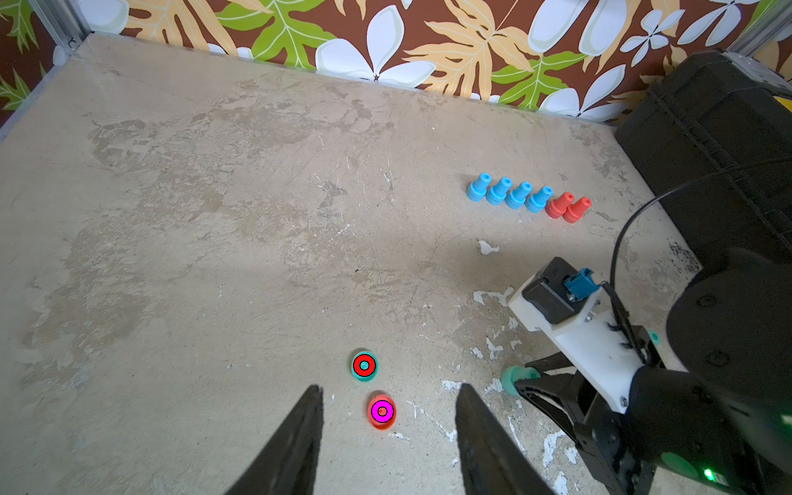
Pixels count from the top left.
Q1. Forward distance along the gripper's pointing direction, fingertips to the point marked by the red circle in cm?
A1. 13.0 cm.

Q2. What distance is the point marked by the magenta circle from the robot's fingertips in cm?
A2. 18.8 cm.

